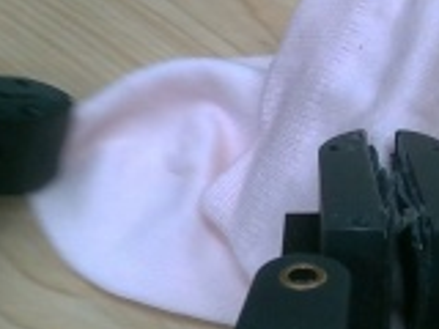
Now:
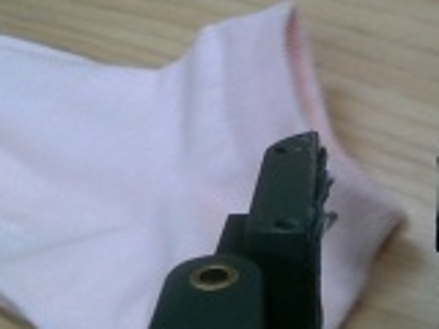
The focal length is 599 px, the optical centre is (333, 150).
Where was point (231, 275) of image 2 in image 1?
on the gripper
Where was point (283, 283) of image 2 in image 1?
on the gripper
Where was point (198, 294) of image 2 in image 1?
on the gripper
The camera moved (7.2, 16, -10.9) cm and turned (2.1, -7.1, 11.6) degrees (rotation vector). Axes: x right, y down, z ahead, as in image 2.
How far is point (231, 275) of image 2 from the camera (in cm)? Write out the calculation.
Same point in image 1: it moves with the camera, so can't triangulate
Depth by eye ≈ 6.7 cm
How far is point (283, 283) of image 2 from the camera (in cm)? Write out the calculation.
Same point in image 1: it moves with the camera, so can't triangulate
Depth by eye ≈ 7.1 cm
